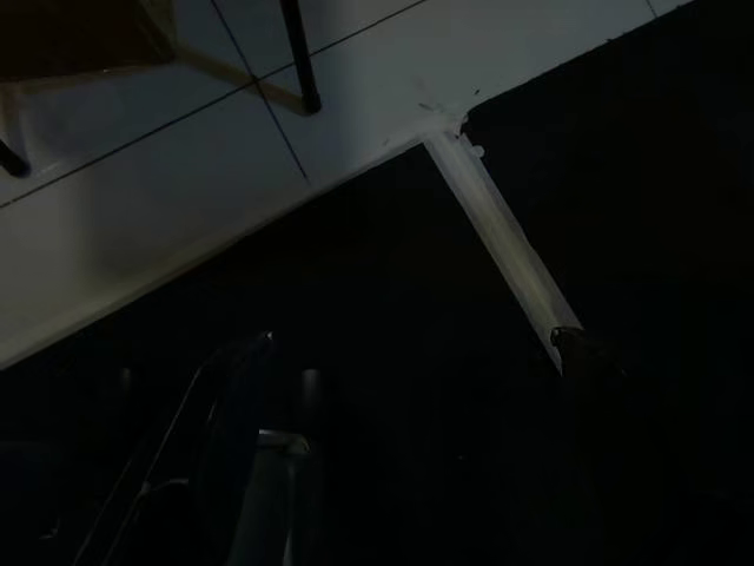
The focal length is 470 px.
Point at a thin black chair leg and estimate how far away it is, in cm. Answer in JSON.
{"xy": [310, 106], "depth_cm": 69.5}
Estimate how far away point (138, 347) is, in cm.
67.7
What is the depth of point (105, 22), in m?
0.215
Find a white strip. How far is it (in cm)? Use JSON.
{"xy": [522, 268], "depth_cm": 69.5}
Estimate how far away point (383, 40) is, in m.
0.718
